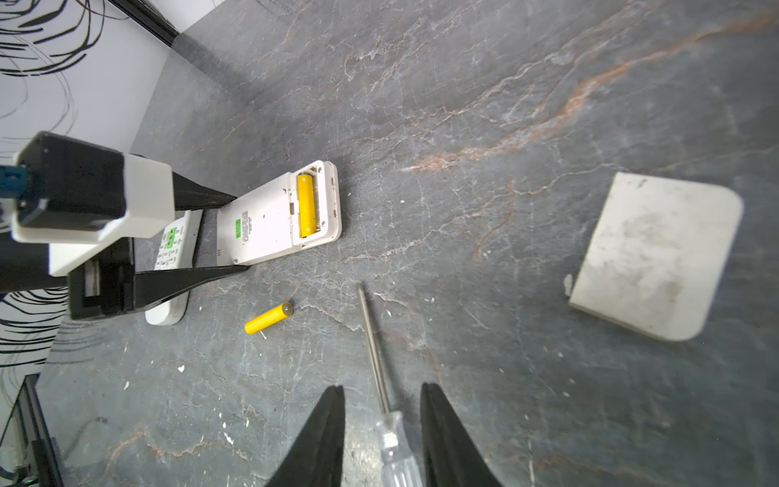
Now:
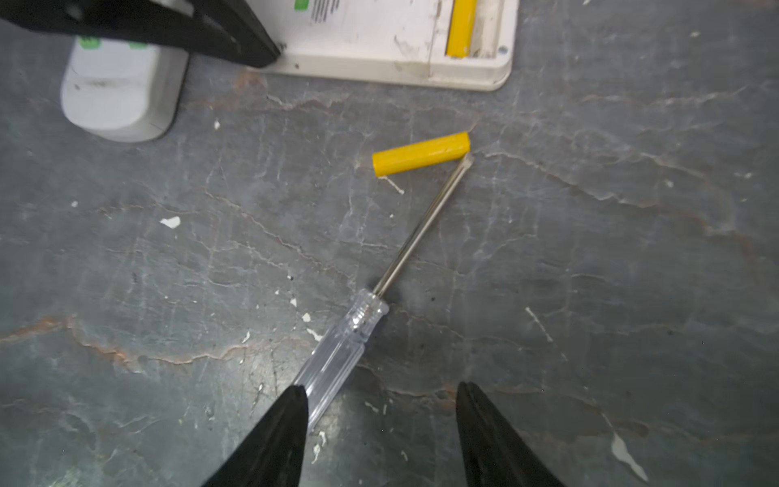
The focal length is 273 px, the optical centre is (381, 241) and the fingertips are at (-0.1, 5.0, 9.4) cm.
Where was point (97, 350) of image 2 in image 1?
[152, 449]
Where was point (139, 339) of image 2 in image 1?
[165, 441]
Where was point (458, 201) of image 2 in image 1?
[288, 341]
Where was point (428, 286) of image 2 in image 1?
[273, 401]
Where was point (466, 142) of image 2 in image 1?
[281, 310]
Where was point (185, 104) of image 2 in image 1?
[190, 298]
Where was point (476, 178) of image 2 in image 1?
[296, 324]
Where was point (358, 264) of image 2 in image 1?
[245, 388]
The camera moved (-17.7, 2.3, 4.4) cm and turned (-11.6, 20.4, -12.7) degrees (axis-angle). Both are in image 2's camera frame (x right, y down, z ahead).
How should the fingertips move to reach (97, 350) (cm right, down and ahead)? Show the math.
Same point in image 1: (152, 449)
Lens distortion: small
Corrected for the turn = (152, 449) rotated by (11.6, -20.4, 12.7) degrees = (-96, 370)
Disparity in x = -96 - 97 = -193 px
Pixels from centre = -96 - 381 = -477 px
Depth = (focal length * move right - pixels from centre * move ahead) / disparity = (273 * (-17.7) - (-477) * 4.4) / (-193) = (-4832.1 - (-2098.8)) / (-193) = -2733.3 / (-193) = 14.2 cm
Right of the camera: about -14.8 cm
Down from the camera: about 5.3 cm
Offset = (right, down, depth) - fingertips = (-14.8, 5.3, 14.2) - (-0.1, 5.0, 9.4) = (-14.7, 0.3, 4.8) cm
Between the fingers? no
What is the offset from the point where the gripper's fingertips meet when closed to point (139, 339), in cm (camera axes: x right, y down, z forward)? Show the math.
Same point in image 1: (165, 441)
Lens distortion: small
Corrected for the turn = (165, 441) rotated by (11.6, -20.4, 12.7) degrees = (-70, 360)
Disparity in x = -70 - 139 = -209 px
Pixels from centre = -70 - 381 = -451 px
Depth = (focal length * move right - pixels from centre * move ahead) / disparity = (273 * (-17.7) - (-451) * 4.4) / (-209) = (-4832.1 - (-1984.4)) / (-209) = -2847.7 / (-209) = 13.6 cm
Right of the camera: about -12.1 cm
Down from the camera: about 4.6 cm
Offset = (right, down, depth) - fingertips = (-12.1, 4.6, 13.6) - (-0.1, 5.0, 9.4) = (-12.0, -0.4, 4.2) cm
Between the fingers? no
